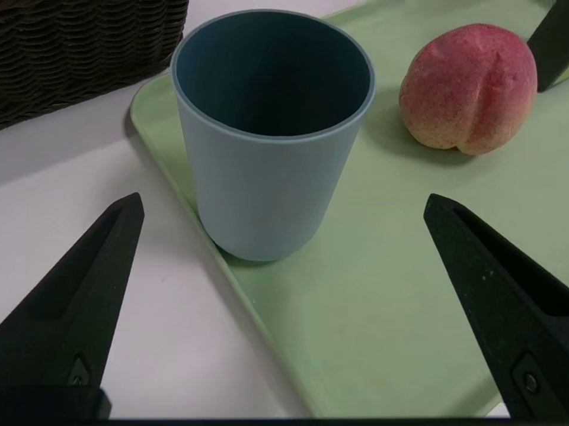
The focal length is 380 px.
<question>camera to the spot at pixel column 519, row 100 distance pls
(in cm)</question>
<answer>Approximately 22 cm.</answer>
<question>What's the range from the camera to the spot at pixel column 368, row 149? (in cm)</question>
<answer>I'd estimate 26 cm.</answer>
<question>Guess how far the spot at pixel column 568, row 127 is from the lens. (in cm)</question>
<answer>Roughly 29 cm from the viewpoint.</answer>
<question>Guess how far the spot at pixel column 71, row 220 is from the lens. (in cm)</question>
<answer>Maybe 22 cm.</answer>
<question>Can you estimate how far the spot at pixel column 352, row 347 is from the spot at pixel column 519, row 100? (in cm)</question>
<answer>Around 16 cm, point to point.</answer>
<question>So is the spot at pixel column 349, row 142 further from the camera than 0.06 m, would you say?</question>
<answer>Yes.</answer>
